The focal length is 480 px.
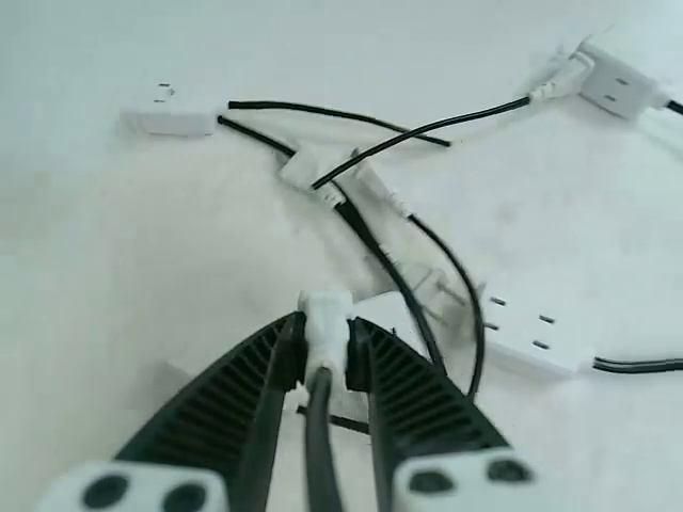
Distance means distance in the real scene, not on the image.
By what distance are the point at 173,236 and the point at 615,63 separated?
241mm

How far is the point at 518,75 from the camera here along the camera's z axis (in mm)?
286

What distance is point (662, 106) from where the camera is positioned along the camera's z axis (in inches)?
9.79

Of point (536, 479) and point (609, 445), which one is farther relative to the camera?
point (609, 445)

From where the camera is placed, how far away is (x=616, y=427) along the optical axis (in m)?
0.203

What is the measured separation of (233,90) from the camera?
0.939 feet

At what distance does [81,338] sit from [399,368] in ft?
0.591

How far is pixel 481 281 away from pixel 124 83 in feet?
0.781

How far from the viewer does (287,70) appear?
0.292 meters

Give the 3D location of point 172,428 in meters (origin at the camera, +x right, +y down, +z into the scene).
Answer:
(-0.032, 0.031, 0.086)

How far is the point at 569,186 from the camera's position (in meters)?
0.253

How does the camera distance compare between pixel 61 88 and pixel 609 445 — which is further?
pixel 61 88

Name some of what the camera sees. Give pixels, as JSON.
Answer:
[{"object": "white plug", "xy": [323, 308]}]

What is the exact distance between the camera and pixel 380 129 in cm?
27.1

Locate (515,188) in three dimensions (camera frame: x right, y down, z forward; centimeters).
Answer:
(8.6, -3.6, 25.3)

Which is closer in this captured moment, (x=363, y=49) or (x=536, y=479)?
(x=536, y=479)

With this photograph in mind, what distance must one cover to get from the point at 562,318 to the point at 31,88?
0.326m

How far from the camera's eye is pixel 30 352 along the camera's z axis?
0.735 feet
